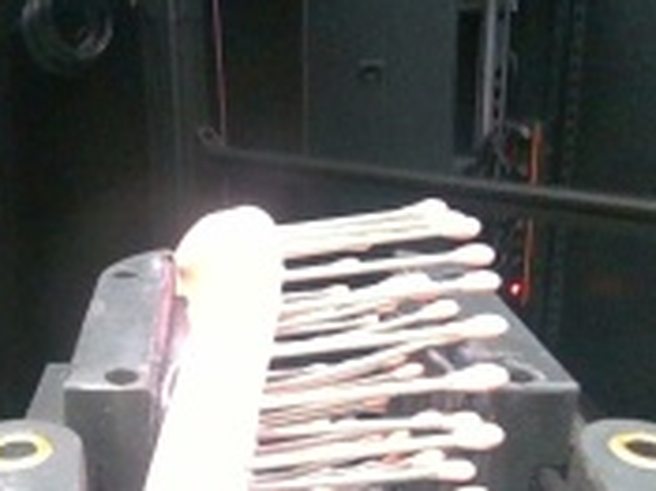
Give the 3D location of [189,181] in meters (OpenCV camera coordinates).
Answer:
(-0.238, -0.107, 1.365)

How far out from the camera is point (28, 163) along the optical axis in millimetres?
1236

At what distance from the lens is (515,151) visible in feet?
6.155

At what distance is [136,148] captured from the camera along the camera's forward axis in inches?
54.45

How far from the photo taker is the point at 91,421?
0.073 m

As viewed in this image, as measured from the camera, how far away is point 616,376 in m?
1.797

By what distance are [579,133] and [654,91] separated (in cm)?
27.1

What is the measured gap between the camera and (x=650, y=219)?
3.215 feet

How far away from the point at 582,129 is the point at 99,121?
3.380 feet

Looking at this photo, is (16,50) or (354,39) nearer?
(16,50)

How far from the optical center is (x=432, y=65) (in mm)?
1427

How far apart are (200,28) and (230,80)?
0.102 meters

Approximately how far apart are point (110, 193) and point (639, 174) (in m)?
0.977

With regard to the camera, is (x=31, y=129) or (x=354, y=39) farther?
(x=354, y=39)

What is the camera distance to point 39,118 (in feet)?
4.069

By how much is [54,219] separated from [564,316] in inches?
48.03

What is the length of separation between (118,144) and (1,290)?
1.037 feet

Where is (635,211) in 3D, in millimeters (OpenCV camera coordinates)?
(345, -37, 989)

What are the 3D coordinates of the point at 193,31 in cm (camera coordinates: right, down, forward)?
(-22.4, -34.9, 132.3)

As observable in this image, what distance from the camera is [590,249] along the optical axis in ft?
6.096
